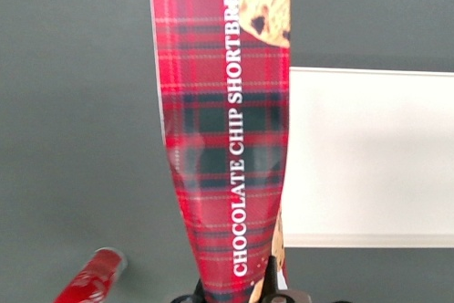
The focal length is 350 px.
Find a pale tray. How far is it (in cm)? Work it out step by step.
Pixel: (397, 161)
Edge pixels: (400, 247), (406, 71)
Apparent size = √((406 − 400)² + (247 − 71)²) = 176 px
Actual size ≈ 27.5 cm
Depth = focal length × actual size / apparent size = 350 × 27.5 / 176 = 54.7 cm
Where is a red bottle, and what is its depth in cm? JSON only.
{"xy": [84, 293], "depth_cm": 44.1}
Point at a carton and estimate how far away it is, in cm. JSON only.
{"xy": [226, 115], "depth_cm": 9.9}
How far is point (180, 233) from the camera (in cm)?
54.6
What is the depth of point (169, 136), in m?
0.101
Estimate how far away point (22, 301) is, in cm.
57.3
